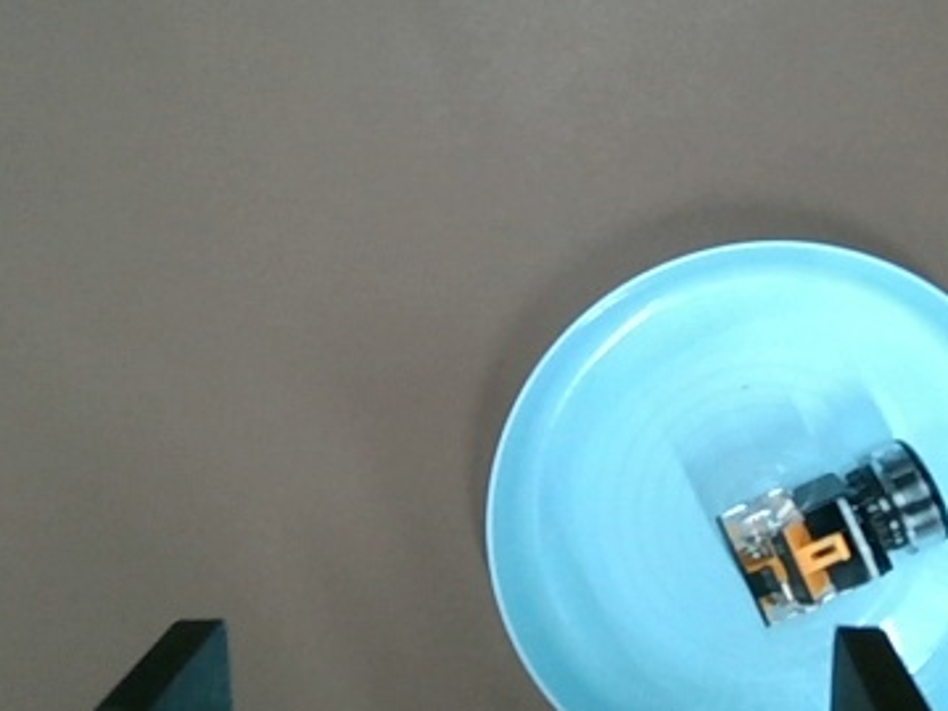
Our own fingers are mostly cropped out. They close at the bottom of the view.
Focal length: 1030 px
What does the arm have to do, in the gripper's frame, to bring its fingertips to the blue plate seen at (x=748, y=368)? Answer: 6.1 centimeters to the right, then 2.2 centimeters up, then 18.1 centimeters forward
